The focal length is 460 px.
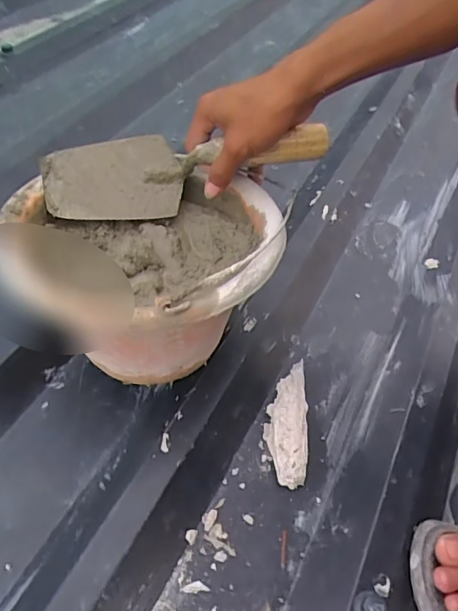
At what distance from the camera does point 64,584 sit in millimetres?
374

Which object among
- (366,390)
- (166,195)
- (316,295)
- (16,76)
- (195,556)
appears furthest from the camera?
(16,76)

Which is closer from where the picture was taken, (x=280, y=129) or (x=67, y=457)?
(x=280, y=129)

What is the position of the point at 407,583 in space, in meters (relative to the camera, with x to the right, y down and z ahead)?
(0.159, 0.248, 0.411)

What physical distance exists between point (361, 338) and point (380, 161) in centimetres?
37.2

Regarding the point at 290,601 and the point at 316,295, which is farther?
the point at 316,295

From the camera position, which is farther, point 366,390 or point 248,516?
point 366,390

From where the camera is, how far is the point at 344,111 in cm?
84.4

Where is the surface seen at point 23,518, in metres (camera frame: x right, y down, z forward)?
(-0.191, 0.198, 0.428)

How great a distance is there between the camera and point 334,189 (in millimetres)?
713

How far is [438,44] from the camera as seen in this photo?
357 mm

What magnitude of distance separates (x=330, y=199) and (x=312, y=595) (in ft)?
1.67

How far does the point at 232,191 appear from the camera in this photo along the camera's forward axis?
49.0 centimetres

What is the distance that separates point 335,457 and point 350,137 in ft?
1.90

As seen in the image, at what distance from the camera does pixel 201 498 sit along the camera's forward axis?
0.45 meters

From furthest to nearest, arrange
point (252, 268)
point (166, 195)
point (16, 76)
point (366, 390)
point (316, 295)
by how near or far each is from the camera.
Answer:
point (16, 76) > point (316, 295) > point (366, 390) > point (166, 195) > point (252, 268)

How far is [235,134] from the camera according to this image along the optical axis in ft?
1.37

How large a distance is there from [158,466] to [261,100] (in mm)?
344

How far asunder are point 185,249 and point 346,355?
0.25 metres

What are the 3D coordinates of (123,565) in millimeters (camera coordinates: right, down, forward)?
(-89, 220, 390)

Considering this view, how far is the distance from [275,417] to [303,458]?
0.05 m

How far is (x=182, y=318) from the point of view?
0.35 m

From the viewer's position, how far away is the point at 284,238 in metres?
0.42
